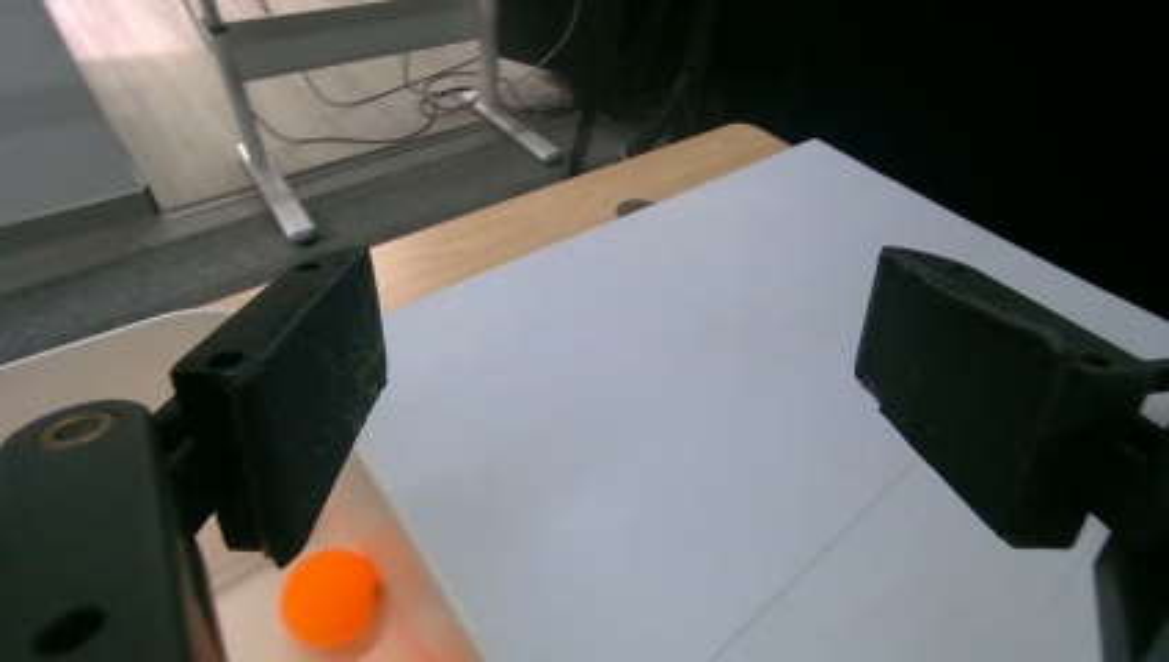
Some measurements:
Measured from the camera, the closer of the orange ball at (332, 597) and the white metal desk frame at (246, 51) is the orange ball.
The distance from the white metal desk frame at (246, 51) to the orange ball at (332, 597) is one thousand six hundred eighty-four millimetres.
